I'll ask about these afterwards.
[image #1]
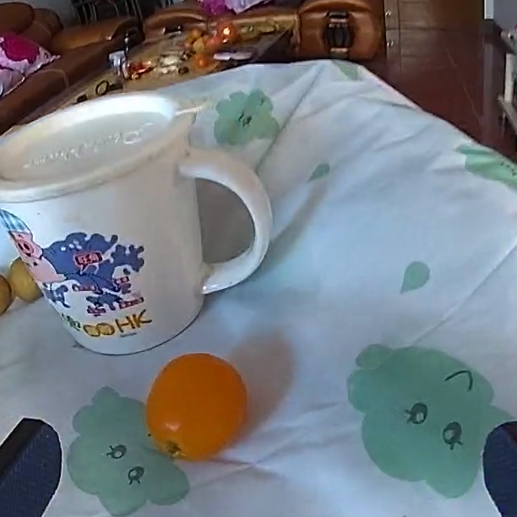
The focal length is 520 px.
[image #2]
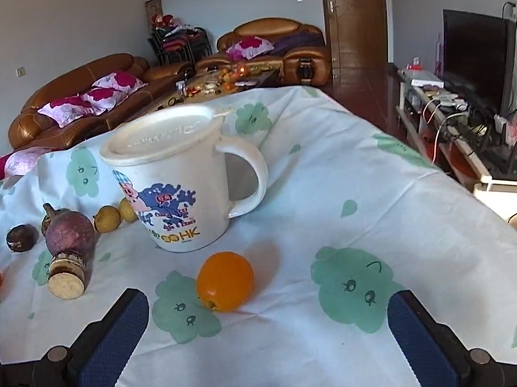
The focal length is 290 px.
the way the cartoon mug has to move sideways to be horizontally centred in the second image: right.
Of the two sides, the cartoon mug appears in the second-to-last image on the left.
